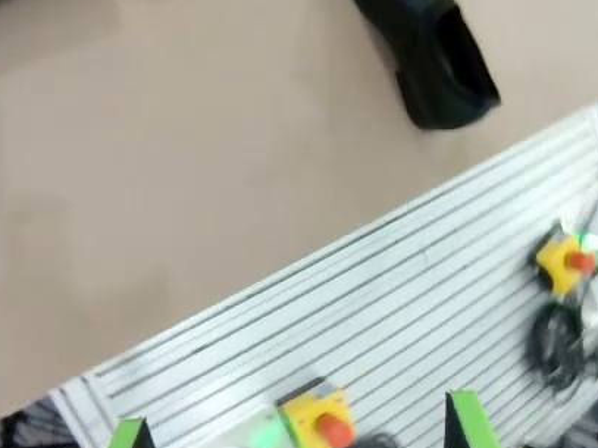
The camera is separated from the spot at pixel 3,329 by 16.3 inches.
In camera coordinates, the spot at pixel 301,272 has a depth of 26.9 inches.
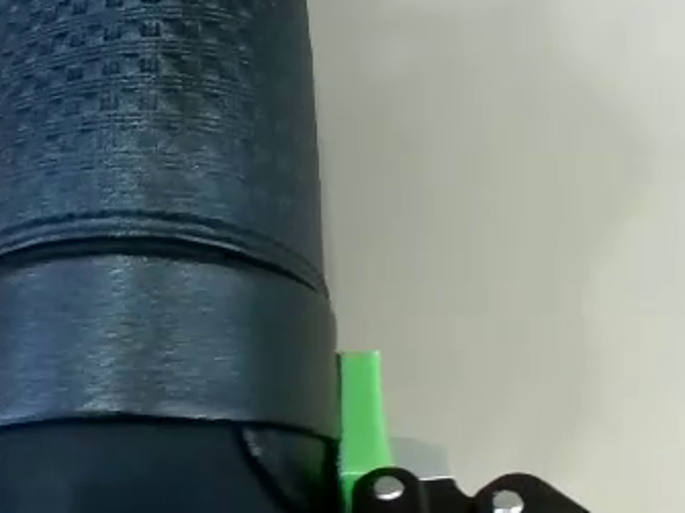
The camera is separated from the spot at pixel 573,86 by 6.8 inches.
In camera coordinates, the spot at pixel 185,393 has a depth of 3.8 inches.
